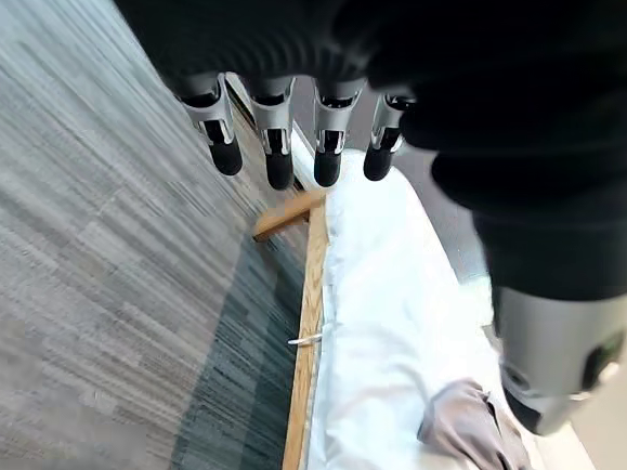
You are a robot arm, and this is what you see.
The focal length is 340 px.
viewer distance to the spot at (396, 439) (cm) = 49.9
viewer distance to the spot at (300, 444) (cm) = 60.3
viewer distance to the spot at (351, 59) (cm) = 7.1
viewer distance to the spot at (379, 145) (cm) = 16.3
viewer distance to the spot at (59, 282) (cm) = 66.5
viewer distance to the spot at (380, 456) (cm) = 48.6
